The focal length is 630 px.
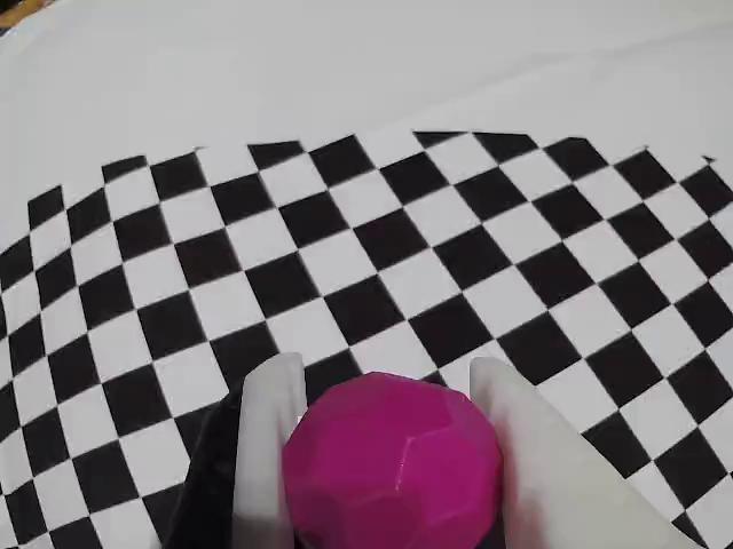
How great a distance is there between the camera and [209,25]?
0.280 m

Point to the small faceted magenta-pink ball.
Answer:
(391, 464)

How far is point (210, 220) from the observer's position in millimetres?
214

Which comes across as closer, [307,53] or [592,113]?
[592,113]

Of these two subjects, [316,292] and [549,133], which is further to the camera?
[549,133]

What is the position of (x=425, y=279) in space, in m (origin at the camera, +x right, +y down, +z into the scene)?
(0.004, 0.003, 0.204)

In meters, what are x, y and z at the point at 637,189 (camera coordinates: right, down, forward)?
(0.085, -0.030, 0.222)

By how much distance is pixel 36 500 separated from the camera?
0.155 meters

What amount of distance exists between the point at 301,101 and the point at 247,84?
2.9 centimetres

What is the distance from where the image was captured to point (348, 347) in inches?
7.55

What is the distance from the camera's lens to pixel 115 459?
0.538 ft

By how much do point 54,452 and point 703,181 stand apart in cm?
25.8

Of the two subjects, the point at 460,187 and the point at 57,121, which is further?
the point at 57,121

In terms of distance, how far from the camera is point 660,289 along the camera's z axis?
0.650 feet

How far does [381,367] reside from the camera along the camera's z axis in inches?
7.39

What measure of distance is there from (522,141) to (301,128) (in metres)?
0.087

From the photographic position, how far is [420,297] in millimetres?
200

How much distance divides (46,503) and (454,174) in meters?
0.188
